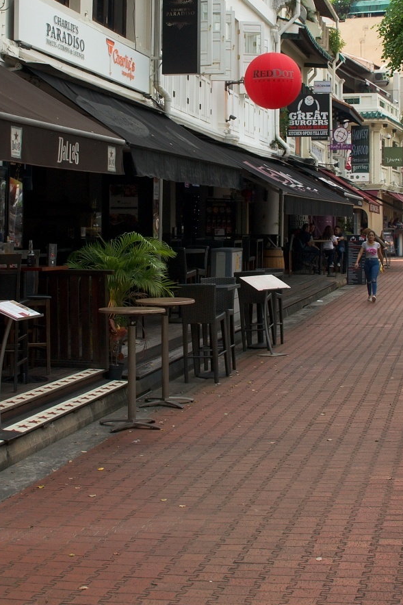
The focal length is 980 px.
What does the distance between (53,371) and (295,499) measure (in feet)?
14.0

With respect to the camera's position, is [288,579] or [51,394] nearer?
[288,579]

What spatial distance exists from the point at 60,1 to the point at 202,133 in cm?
665

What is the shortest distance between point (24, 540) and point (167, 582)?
110cm

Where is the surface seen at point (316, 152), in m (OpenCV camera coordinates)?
(4.31, -5.61, 36.42)

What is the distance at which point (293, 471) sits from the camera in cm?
738

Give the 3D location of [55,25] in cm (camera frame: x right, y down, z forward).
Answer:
(-181, -342, 1192)

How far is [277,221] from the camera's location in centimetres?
2816

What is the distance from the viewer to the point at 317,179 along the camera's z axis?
29650 mm

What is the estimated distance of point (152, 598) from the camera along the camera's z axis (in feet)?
16.3

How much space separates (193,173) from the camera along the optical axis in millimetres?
13097

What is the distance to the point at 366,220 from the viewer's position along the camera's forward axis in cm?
4659

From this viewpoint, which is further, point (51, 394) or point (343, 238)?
point (343, 238)

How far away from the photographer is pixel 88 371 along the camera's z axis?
10335 mm

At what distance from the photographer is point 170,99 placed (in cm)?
1690

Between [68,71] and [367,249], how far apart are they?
1255cm

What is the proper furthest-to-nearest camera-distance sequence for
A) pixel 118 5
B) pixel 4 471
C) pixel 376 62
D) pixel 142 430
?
1. pixel 376 62
2. pixel 118 5
3. pixel 142 430
4. pixel 4 471

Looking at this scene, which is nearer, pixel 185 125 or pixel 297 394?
pixel 297 394

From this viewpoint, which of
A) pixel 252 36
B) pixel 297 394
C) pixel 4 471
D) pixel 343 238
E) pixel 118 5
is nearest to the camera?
pixel 4 471

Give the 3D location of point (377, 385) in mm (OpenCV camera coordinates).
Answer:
(1988, 923, 11241)

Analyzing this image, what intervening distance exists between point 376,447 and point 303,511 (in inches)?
76.2

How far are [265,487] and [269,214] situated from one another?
21.5m

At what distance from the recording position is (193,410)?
9.79 metres
